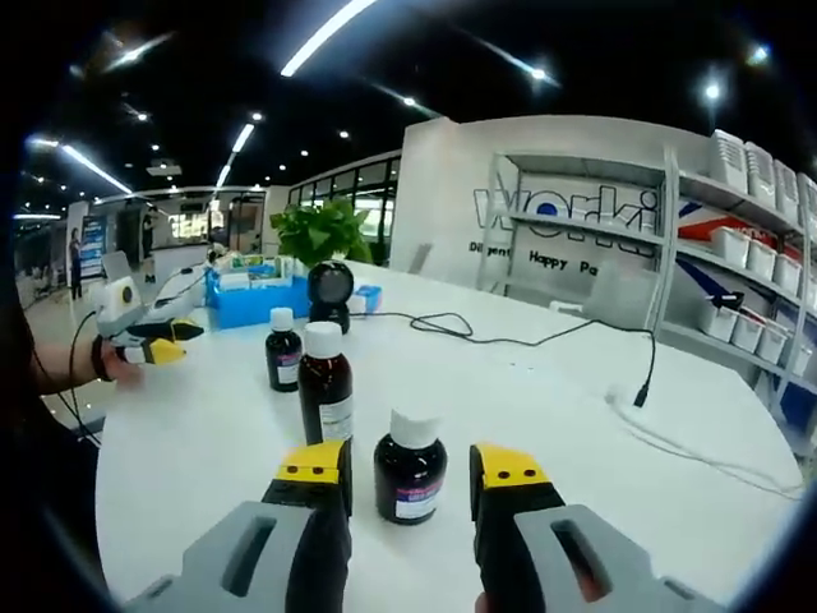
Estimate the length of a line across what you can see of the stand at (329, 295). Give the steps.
Actual span ~ 7.6 cm
Endpoints: (308, 293), (349, 298)
Span in pixels = sqrt((349 - 308)**2 + (298 - 293)**2) = 41 px
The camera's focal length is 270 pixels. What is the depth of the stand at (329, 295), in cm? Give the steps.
Depth = focal length * actual span / span in pixels = 270 * 7.6 / 41 = 50.0 cm
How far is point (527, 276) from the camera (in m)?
2.58
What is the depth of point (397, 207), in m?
3.51
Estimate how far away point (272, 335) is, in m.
0.28
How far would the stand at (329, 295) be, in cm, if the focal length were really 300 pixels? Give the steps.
Depth = focal length * actual span / span in pixels = 300 * 7.6 / 41 = 55.6 cm
